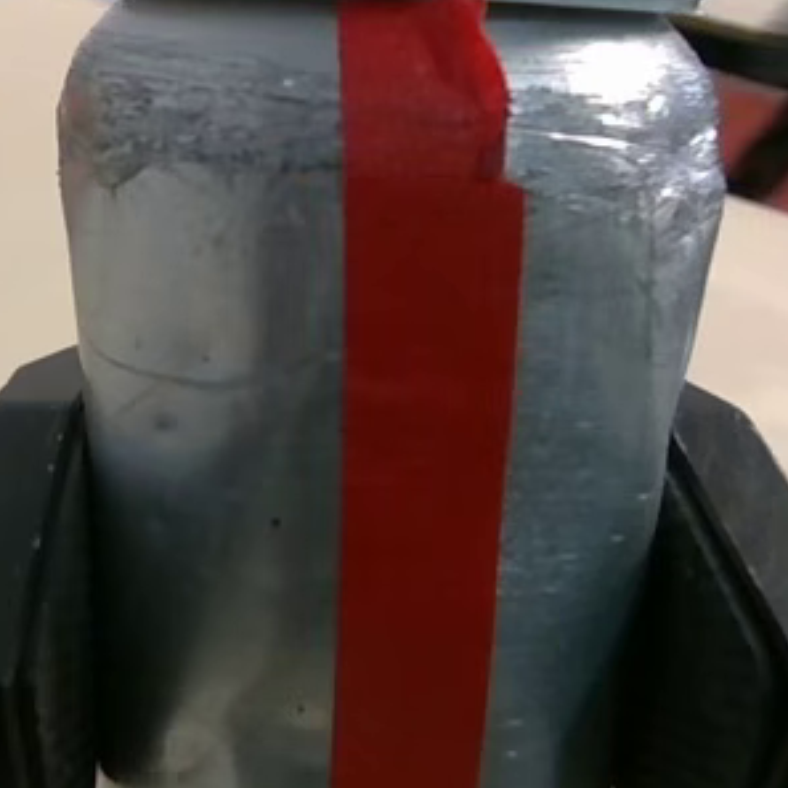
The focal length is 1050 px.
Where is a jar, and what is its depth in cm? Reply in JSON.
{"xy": [372, 412], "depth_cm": 6.1}
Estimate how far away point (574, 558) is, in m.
0.07
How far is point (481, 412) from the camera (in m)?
0.06
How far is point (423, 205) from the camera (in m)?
0.06
